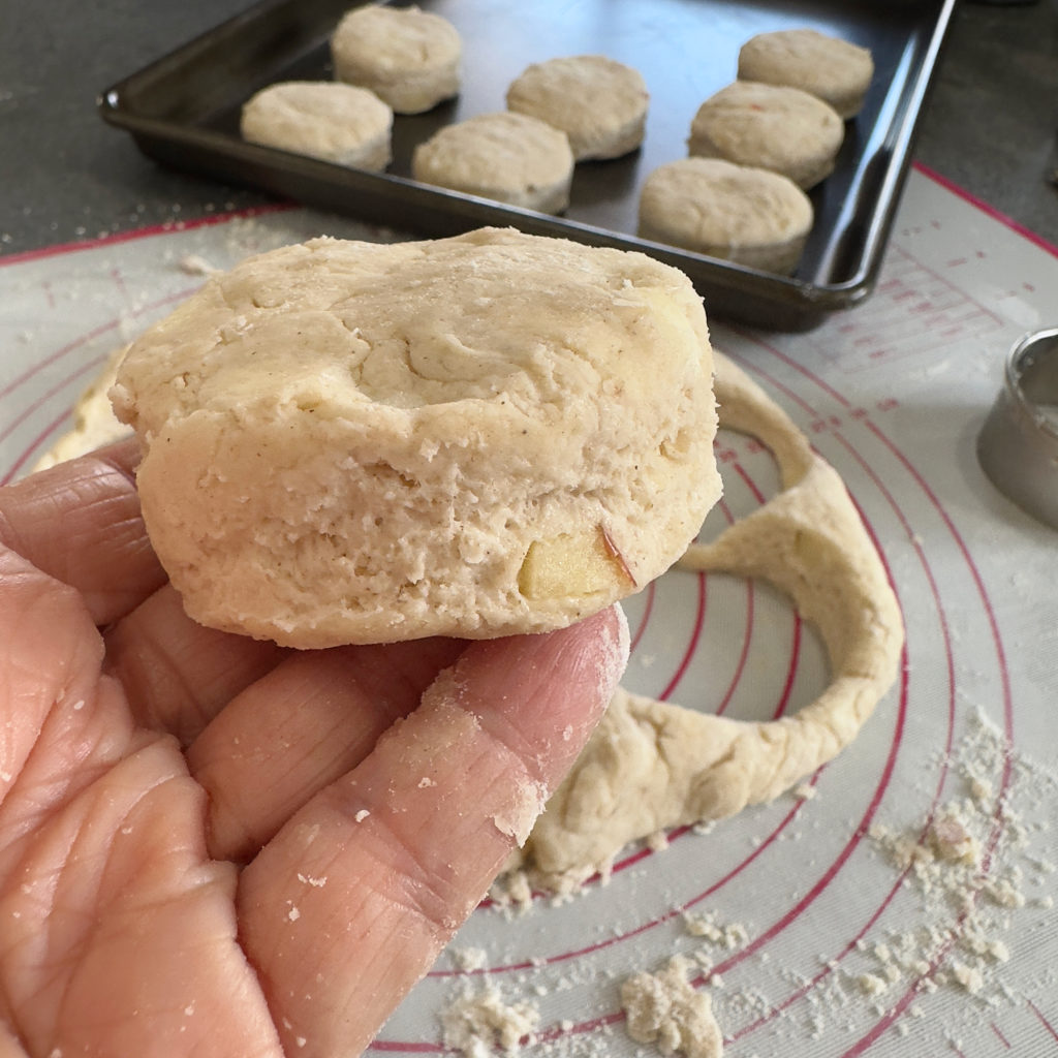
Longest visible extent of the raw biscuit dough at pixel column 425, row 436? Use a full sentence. In real life, the raw biscuit dough at pixel column 425, row 436 is about 0.062 m long.
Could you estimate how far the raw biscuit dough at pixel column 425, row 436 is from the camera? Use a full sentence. The distance from the camera to the raw biscuit dough at pixel column 425, row 436 is 0.148 m.
